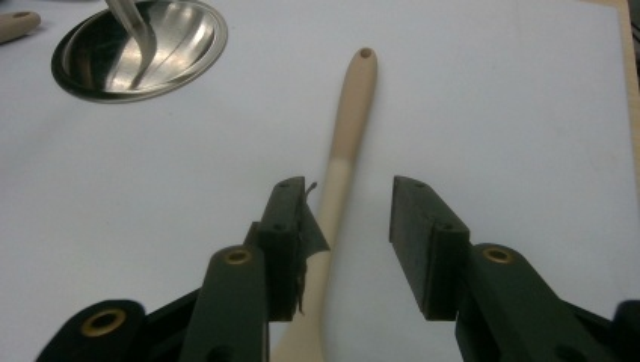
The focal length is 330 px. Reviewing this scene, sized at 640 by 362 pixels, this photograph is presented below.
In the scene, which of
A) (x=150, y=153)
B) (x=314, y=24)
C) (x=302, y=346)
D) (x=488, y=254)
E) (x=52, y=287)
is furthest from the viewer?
(x=314, y=24)

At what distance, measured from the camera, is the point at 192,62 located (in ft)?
0.884

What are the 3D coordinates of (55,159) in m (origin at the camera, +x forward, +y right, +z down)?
(0.223, -0.181, -0.015)

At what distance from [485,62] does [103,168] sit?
0.299m

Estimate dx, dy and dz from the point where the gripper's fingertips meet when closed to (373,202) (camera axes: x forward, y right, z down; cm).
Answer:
(8.8, 2.4, 0.7)

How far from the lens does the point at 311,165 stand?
0.216 meters

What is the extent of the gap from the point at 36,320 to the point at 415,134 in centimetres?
24.4

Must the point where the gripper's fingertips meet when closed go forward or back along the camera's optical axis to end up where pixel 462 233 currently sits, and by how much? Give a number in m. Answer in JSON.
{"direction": "back", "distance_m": 0.041}

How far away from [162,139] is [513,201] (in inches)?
9.21

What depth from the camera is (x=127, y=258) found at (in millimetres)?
185

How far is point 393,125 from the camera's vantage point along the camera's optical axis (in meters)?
0.233

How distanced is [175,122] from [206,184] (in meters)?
0.062

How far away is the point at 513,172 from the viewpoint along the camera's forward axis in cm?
20.7

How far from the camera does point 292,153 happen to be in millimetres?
222

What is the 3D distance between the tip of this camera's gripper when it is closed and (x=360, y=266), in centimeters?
7.9

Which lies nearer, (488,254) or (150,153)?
(488,254)

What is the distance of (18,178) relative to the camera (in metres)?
0.215

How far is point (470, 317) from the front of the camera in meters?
0.067

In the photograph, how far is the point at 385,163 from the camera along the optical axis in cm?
21.6

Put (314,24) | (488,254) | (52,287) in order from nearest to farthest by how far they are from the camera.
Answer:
(488,254) < (52,287) < (314,24)

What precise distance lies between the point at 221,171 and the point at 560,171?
217 millimetres

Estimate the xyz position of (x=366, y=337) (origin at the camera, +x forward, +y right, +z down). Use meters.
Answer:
(0.159, 0.023, 0.076)

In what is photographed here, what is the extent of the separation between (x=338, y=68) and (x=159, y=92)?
14.2 cm

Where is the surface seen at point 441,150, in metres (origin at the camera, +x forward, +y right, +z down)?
(0.219, 0.082, -0.021)

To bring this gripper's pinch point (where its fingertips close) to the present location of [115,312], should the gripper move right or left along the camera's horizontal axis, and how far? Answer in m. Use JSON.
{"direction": "left", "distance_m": 0.046}

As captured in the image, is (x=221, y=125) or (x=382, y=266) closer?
(x=382, y=266)

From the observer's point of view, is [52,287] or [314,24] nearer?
[52,287]
